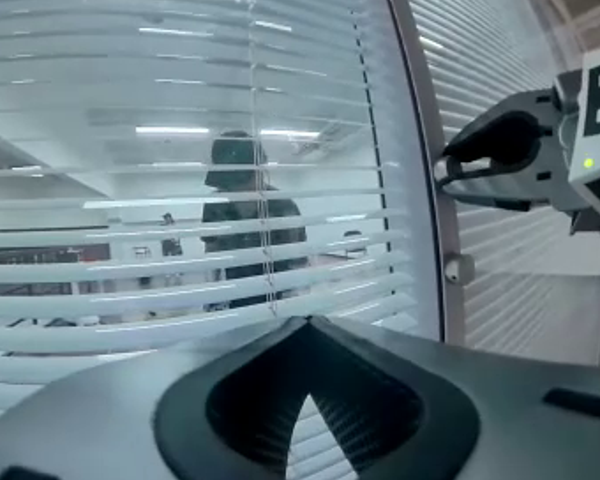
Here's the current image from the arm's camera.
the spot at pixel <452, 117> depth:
281 millimeters
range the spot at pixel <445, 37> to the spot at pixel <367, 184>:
290 millimeters
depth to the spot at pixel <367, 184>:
232 millimeters
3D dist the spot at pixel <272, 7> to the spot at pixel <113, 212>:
220 millimeters
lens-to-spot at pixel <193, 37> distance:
163 millimeters
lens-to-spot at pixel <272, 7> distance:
187 millimeters
